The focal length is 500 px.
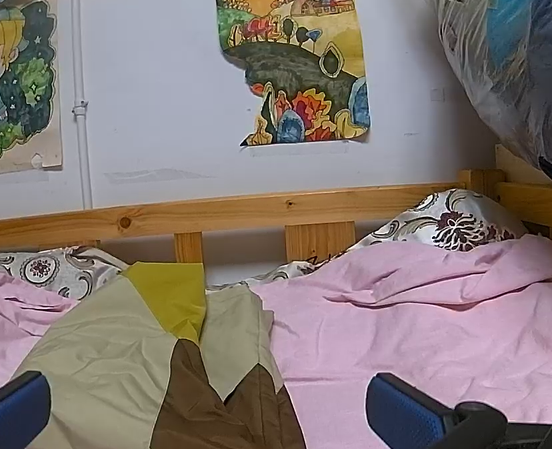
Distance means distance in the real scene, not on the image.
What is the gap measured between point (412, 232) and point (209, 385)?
1.301 ft

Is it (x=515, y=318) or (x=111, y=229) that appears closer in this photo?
(x=515, y=318)

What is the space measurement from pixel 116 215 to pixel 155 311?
35.2 centimetres

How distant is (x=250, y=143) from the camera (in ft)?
2.862

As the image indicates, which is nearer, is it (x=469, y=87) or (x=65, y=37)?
(x=469, y=87)

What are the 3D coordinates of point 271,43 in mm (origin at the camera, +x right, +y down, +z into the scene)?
(-1, -329, 853)

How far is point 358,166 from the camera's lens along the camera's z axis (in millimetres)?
876

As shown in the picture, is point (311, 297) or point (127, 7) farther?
point (127, 7)

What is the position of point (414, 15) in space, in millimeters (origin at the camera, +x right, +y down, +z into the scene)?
(270, -393, 850)

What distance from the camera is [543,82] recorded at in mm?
425

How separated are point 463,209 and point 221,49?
50.2cm

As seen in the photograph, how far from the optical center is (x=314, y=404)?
0.453m

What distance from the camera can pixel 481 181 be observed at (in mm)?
784

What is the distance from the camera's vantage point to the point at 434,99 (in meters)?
0.865

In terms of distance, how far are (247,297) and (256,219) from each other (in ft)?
0.917

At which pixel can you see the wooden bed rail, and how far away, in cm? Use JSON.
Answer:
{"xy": [203, 212], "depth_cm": 81.3}

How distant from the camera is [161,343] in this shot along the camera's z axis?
1.495 feet

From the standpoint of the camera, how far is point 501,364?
0.433 metres
